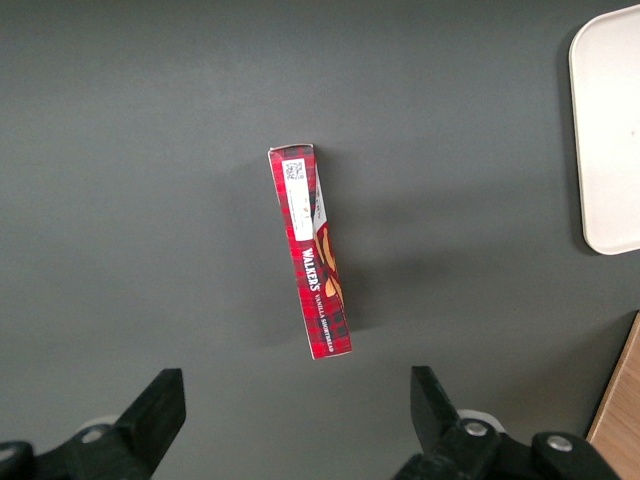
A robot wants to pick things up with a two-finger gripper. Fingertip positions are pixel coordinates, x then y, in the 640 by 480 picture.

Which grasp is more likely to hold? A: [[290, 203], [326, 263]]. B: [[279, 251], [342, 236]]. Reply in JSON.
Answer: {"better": "B", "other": "too_narrow"}

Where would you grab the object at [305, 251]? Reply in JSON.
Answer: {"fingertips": [[284, 257], [340, 246]]}

